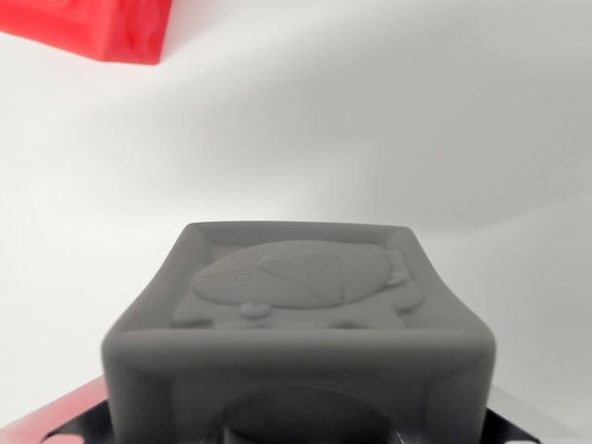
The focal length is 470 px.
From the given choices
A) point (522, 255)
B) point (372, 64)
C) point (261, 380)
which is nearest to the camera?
point (261, 380)

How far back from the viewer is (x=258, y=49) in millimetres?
182

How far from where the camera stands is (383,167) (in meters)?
0.195

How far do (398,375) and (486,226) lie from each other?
0.466 ft

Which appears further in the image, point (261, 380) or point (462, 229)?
point (462, 229)

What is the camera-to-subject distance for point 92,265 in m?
0.209

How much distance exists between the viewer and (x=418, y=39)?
18.0cm

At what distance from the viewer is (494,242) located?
0.205 meters

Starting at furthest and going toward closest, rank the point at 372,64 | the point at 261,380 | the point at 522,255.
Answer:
the point at 522,255
the point at 372,64
the point at 261,380

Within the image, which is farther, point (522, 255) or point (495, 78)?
point (522, 255)

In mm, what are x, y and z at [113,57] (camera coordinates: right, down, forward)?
(-57, -49, 140)

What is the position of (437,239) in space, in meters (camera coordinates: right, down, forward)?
(0.058, 0.007, 0.204)

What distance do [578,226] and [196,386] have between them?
187mm

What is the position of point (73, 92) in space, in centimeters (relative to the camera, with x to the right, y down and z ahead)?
(-9.1, -5.2, 18.7)

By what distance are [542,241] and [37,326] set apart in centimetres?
23.1

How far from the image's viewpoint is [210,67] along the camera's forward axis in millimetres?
184

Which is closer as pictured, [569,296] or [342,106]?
[342,106]

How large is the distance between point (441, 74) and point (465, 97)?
0.014 meters

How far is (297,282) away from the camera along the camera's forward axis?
0.303ft

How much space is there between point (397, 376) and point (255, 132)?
5.29 inches

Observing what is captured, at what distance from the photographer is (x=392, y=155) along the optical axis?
193mm

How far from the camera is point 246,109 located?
188 mm

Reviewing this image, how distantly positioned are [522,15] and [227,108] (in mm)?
118
